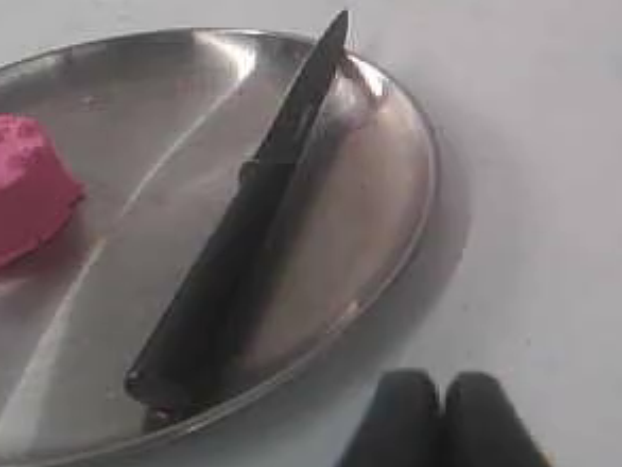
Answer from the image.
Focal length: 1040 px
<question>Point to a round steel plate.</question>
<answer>(387, 130)</answer>
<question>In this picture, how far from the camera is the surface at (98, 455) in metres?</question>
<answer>0.333 metres</answer>
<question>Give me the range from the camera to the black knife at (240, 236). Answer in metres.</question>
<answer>0.398 metres</answer>
